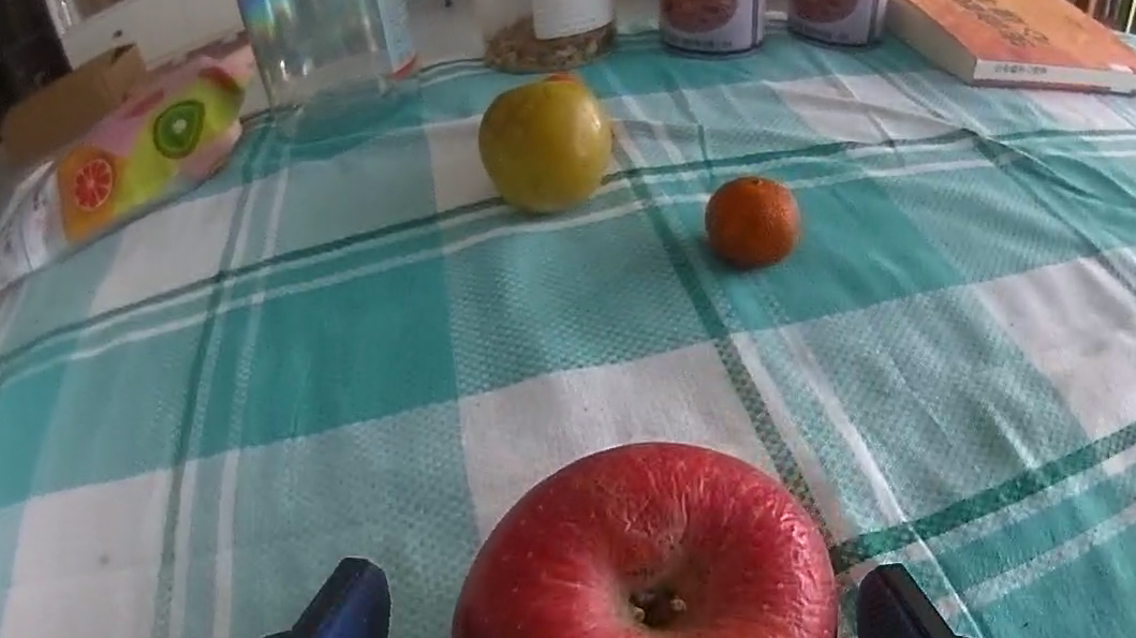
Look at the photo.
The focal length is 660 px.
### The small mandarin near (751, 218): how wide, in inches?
approximately 1.3 inches

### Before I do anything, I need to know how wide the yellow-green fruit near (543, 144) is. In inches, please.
approximately 1.9 inches

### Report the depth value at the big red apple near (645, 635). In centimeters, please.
approximately 9.1 centimeters

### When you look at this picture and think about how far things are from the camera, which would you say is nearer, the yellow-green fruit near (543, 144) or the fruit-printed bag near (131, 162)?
the yellow-green fruit

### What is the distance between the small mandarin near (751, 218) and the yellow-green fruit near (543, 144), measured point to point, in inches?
approximately 3.0 inches

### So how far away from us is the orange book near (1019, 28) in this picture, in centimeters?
approximately 33.8 centimeters

